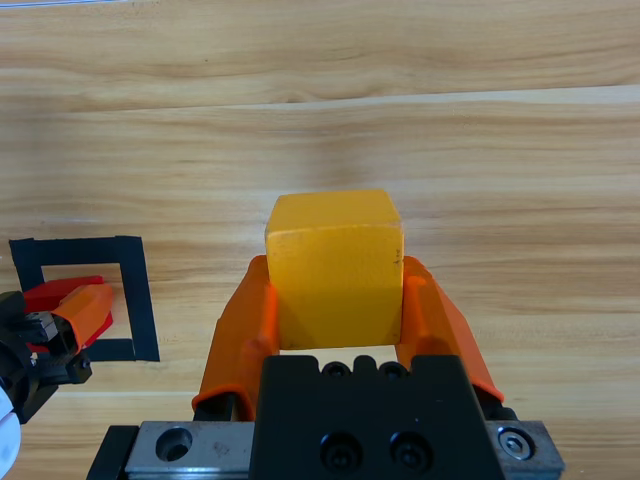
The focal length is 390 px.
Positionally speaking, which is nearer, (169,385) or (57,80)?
(57,80)

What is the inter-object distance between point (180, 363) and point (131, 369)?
0.042m

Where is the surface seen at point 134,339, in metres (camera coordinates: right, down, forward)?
(-0.146, 0.072, 0.307)

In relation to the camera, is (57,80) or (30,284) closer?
(57,80)

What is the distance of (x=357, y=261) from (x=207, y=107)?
0.193 meters

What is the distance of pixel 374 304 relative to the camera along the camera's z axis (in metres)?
0.121

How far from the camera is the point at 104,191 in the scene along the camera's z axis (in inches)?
10.91

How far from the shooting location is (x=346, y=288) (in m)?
0.119

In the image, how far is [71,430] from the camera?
1.088 ft

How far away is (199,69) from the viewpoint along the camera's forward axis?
0.831ft

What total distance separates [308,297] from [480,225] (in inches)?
7.59

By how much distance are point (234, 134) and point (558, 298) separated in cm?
25.8

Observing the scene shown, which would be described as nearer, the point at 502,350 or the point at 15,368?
the point at 15,368

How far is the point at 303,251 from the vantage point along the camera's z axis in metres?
0.115

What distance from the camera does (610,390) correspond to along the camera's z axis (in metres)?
0.301

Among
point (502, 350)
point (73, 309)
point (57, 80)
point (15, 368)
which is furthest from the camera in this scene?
point (502, 350)

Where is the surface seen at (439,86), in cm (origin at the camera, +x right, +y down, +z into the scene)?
(7.7, -10.4, 25.0)

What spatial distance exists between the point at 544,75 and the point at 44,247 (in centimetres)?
36.7

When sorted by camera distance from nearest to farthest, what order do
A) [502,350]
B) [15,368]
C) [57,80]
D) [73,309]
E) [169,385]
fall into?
[15,368], [73,309], [57,80], [502,350], [169,385]

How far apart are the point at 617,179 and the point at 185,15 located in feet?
0.992

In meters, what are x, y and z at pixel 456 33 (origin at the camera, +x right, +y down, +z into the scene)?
(0.085, -0.134, 0.241)

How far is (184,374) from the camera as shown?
313mm

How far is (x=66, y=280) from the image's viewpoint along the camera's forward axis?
0.942 ft
